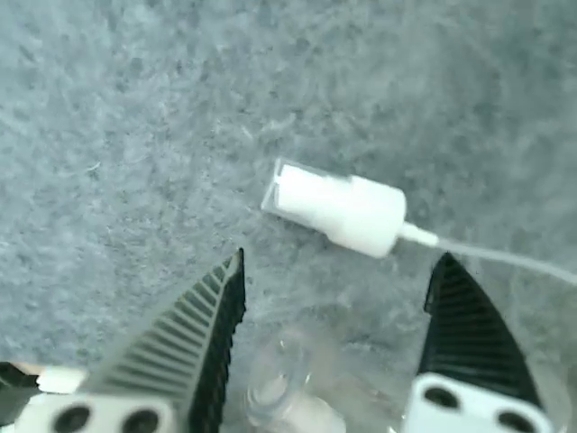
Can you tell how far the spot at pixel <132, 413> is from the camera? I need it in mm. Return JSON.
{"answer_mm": 70}
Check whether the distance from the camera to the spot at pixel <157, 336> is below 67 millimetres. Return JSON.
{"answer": false}
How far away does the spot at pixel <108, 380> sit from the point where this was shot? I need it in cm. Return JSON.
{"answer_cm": 8.3}
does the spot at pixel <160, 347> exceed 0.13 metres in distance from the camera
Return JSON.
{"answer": false}
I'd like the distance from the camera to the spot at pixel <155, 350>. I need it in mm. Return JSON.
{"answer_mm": 90}
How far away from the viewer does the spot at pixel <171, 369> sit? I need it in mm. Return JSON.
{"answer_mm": 85}
